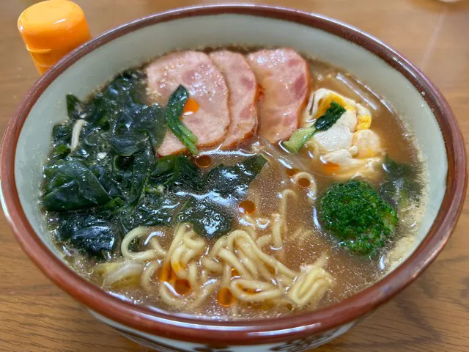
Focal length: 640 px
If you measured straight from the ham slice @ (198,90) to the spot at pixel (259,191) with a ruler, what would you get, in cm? Approximately 6.4 cm.
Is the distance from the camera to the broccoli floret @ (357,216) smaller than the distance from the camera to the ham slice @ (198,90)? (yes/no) Yes.
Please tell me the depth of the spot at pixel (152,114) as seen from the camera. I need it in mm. Approximately 294 mm.
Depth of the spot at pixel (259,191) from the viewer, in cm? Approximately 27.1 cm.
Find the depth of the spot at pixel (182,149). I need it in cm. Approximately 28.1 cm.
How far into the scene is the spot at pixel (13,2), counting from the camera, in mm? Approximately 408 mm.
